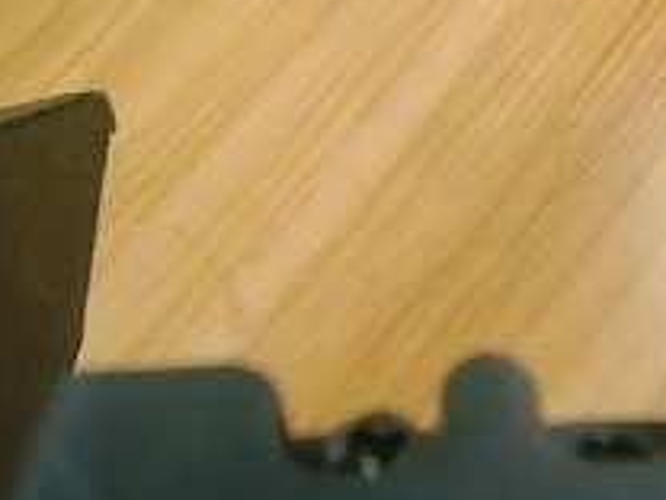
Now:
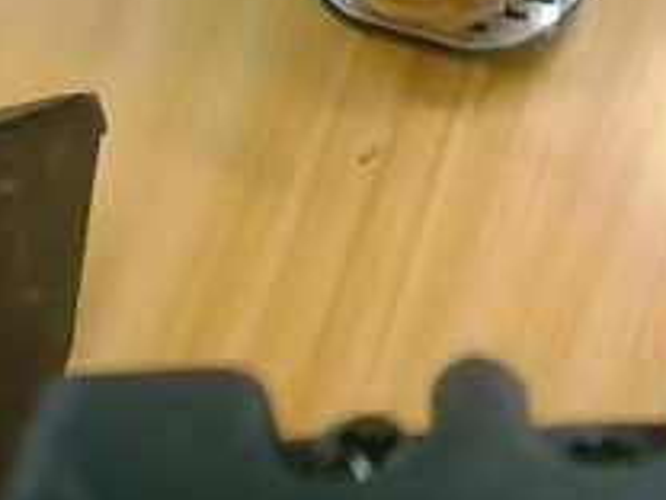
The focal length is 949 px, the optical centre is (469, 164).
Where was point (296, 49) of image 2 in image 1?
out of view
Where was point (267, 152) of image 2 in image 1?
out of view
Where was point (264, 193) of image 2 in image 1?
out of view
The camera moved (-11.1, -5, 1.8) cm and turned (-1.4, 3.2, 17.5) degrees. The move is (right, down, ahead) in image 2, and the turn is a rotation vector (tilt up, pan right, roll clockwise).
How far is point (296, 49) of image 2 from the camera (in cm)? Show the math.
In image 1: out of view, so can't triangulate
Depth by eye ~ 28.1 cm
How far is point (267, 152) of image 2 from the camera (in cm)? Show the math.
In image 1: out of view, so can't triangulate
Depth by eye ~ 27.3 cm
